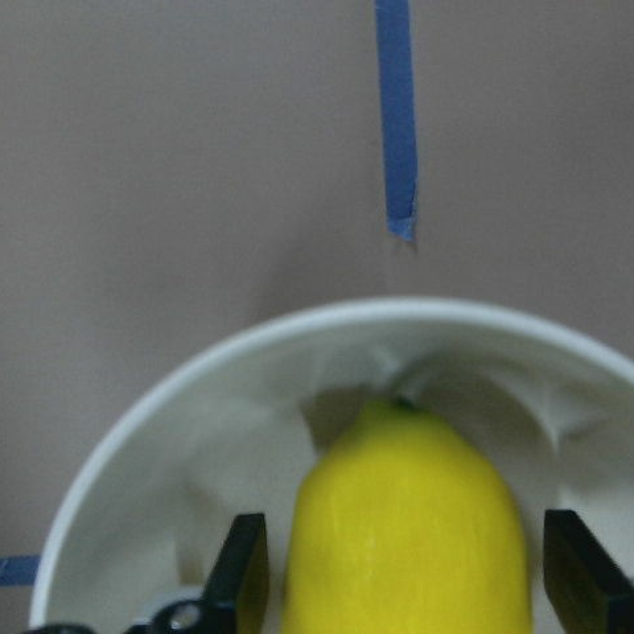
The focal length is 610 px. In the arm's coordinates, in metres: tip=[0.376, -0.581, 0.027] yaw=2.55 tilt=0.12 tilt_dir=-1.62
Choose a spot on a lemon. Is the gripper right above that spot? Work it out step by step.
Lemon: at (402, 517)
Spot straight below the gripper: (403, 538)
Error right in the image ≈ 0.000 m
Error up in the image ≈ 0.014 m
Image right, in the arm's axes = (cos(yaw), sin(yaw)) = (cos(2.55), sin(2.55)) = (-0.830, 0.558)
Image up, in the arm's axes = (-sin(yaw), cos(yaw)) = (-0.558, -0.830)
Move = error right · image right + error up · image up = 0.000 · (-0.830, 0.558) + 0.014 · (-0.558, -0.830) = (-0.008, -0.012) m
Goal = tip + move = (0.376, -0.581) + (-0.008, -0.012) = (0.368, -0.593) m
Distance to move = √((-0.008)² + (-0.012)²) = 0.014 m
Lined up (within 0.02 m)? 0.014 < 0.02, so yes
